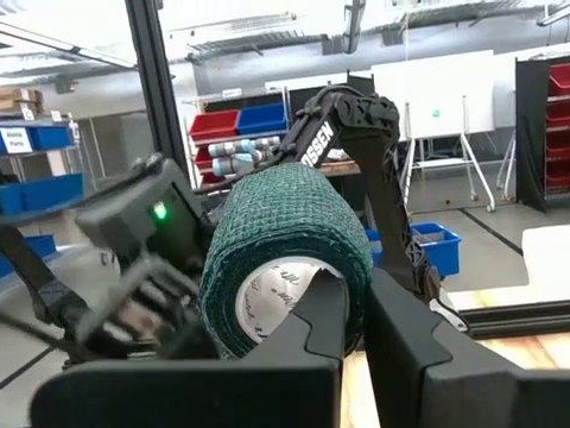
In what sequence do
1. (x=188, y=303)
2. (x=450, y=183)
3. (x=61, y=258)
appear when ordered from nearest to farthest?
1. (x=188, y=303)
2. (x=61, y=258)
3. (x=450, y=183)

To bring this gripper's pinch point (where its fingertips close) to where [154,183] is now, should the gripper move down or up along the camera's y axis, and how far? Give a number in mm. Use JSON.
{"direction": "up", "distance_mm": 39}

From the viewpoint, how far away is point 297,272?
10.0 centimetres

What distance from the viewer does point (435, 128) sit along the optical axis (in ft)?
13.564

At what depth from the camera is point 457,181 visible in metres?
4.919

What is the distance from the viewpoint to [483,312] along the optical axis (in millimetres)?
642

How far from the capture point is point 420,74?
405.4 cm

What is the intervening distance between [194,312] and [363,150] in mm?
370

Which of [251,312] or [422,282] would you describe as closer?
[251,312]

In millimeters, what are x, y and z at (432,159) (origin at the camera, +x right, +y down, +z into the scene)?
(1829, -669, 4599)

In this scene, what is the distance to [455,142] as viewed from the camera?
447.6 cm

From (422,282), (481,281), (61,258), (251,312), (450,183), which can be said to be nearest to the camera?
(251,312)

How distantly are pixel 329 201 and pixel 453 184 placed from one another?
528.7 cm

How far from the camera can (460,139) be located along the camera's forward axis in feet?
14.332

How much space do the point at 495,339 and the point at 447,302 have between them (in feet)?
0.321

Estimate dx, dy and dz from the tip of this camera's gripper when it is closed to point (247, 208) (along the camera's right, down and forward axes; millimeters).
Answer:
(-31, -21, 4)

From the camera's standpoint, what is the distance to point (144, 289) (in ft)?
0.680

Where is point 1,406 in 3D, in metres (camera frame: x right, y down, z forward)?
(-1.491, 1.015, 2.149)

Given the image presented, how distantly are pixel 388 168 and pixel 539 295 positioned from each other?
42.9cm

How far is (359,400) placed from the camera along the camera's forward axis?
51.7 cm

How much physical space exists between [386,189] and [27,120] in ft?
12.643

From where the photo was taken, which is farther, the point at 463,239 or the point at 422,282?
the point at 463,239

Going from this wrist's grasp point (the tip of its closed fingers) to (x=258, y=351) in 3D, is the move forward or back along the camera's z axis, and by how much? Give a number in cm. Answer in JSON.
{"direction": "back", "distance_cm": 4.7}

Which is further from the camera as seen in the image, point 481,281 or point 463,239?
point 463,239

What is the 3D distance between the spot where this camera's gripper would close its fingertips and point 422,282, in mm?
544

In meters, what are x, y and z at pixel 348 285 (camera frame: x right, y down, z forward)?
(0.016, 0.018, 0.094)

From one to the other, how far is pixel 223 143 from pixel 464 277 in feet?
6.220
